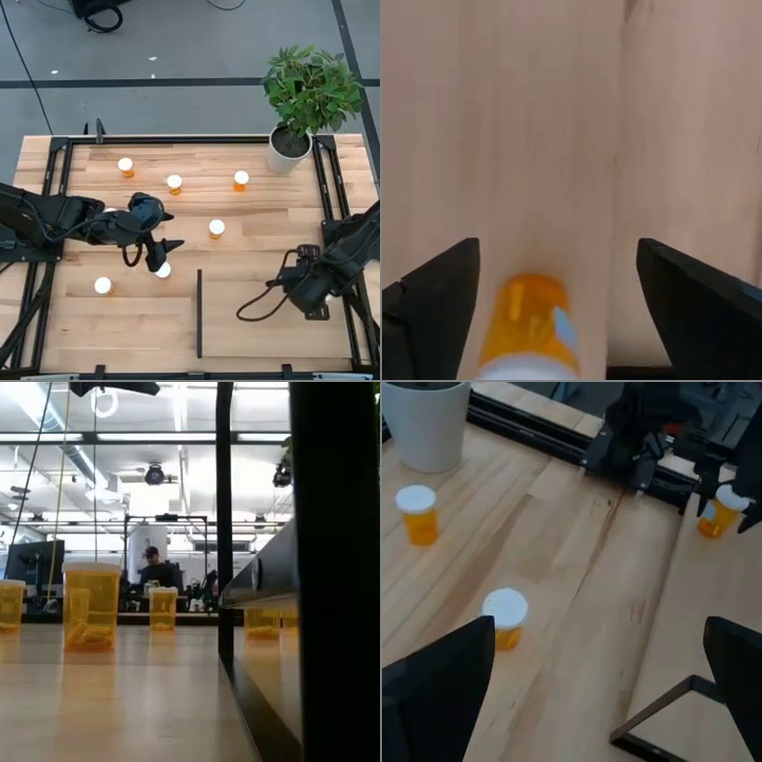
**For my depth test, please say which of the spot at (725, 290) and the orange bottle at (532, 332) is the farther object.
(1) the spot at (725, 290)
(2) the orange bottle at (532, 332)**
2

**Please tell me the depth of the spot at (723, 203) as seen from the camera.
(1) 105 millimeters
(2) 216 millimeters**
2

**Which is nearer to us in this shot, the spot at (572, 201) or the spot at (744, 40)?
(1) the spot at (572, 201)
(2) the spot at (744, 40)**
1

**Work out how far the orange bottle at (532, 332) is from the spot at (525, 178).
(1) 41 millimeters
(2) 67 millimeters
(3) 110 millimeters**
2

**Is the spot at (525, 178) nearer than 300 millimeters to the camera or not?
(1) Yes
(2) No**
1

**From where this photo was taken, how far away is the spot at (402, 189)?
(1) 154 millimeters
(2) 89 millimeters**
1

**What depth would a depth sensor at the camera report for the spot at (500, 312)?
(1) 47 millimeters
(2) 102 millimeters
(3) 150 millimeters
(4) 69 millimeters**
3

